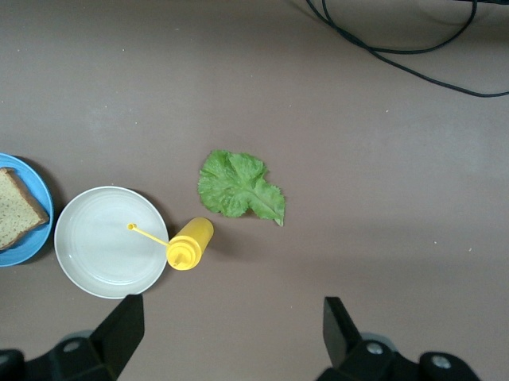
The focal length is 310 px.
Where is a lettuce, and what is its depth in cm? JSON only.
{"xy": [238, 187], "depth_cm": 53.4}
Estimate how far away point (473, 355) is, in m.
0.566
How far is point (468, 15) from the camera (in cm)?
50.1
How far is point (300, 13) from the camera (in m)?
0.506
